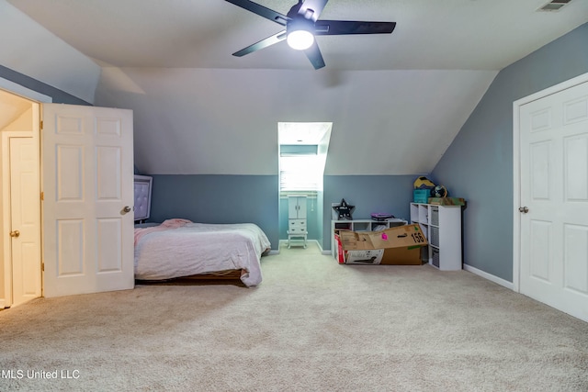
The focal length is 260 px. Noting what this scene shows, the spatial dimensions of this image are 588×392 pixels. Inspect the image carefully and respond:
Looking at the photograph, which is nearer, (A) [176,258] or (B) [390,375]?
(B) [390,375]

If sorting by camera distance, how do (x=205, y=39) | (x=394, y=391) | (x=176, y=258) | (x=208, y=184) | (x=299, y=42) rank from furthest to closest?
(x=208, y=184) → (x=176, y=258) → (x=205, y=39) → (x=299, y=42) → (x=394, y=391)

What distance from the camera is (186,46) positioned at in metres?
2.71

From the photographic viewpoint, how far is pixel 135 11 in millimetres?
2154

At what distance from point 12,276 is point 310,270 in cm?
347

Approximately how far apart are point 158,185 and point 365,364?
4.38 metres

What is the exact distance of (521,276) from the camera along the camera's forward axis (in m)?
2.88

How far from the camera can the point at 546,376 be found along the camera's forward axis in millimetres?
1553

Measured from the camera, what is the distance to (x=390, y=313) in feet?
7.78

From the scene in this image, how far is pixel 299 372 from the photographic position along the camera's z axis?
1.59 metres

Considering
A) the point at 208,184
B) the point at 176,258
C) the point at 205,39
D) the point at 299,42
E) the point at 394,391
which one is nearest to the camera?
the point at 394,391

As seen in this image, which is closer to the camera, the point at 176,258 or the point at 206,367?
the point at 206,367

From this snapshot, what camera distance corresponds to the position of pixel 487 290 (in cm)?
295

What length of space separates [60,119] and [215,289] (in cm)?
248

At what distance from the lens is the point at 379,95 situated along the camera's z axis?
3.62 metres

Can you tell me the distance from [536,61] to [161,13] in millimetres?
3695

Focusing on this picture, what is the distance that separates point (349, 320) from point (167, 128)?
3.64 meters

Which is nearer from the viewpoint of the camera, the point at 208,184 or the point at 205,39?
the point at 205,39

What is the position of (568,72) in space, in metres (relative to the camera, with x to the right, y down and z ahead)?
(2.56, -1.15, 2.44)

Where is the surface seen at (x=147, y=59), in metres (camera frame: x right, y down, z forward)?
(-1.67, -1.56, 2.98)

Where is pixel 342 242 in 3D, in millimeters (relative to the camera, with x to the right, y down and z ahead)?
(728, 707, 3945)

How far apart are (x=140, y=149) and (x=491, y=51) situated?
16.1ft

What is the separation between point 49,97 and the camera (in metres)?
2.89
